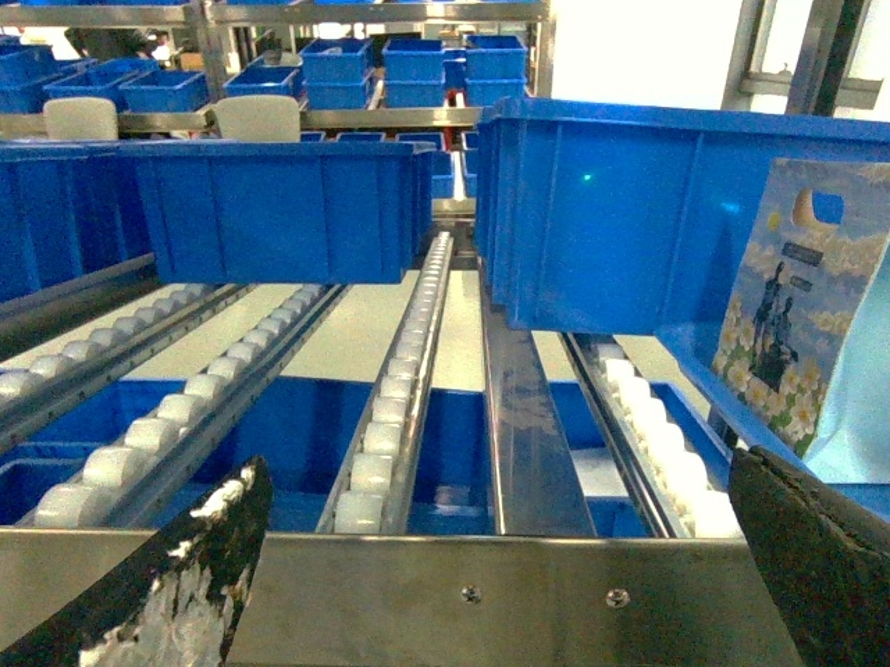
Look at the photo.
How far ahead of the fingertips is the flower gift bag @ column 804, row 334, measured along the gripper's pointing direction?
174 millimetres.

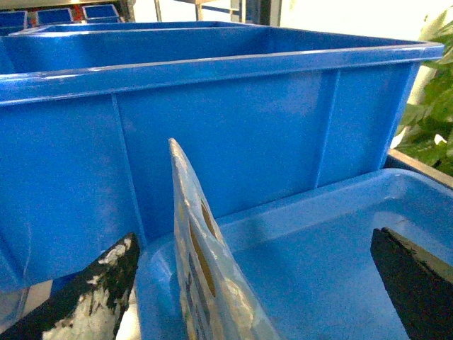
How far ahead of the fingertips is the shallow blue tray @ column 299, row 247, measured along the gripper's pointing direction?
137 millimetres.

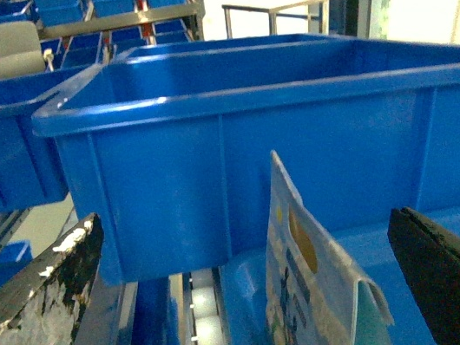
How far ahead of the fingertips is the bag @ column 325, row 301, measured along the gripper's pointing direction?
20 millimetres.

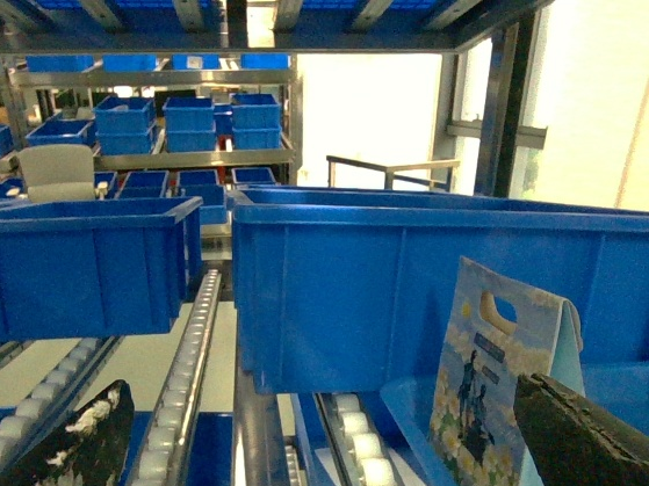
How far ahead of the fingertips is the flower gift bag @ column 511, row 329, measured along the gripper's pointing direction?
158 millimetres.

